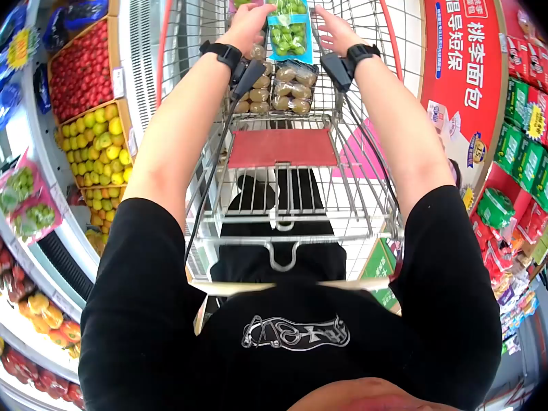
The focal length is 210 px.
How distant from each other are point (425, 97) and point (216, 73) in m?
1.318

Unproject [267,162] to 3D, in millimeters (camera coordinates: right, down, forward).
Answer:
(-16, -103, 495)

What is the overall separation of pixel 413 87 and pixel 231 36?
130.6 cm

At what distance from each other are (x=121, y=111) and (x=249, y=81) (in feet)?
1.568

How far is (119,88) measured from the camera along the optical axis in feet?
1.368

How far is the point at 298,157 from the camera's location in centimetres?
49.7

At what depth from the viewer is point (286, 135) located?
575mm

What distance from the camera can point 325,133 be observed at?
588 mm

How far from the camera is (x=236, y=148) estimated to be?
0.531 m

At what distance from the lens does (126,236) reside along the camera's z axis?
149mm

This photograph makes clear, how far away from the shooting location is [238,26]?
0.225m

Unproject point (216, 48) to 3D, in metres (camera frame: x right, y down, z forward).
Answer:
(-0.080, -0.222, 0.228)

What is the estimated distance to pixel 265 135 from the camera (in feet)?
1.859

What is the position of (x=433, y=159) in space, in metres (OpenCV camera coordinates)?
(0.180, -0.052, 0.183)

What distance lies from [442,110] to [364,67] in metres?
1.033

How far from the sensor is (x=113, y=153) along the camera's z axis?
1.763 ft

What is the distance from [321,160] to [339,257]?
263 millimetres
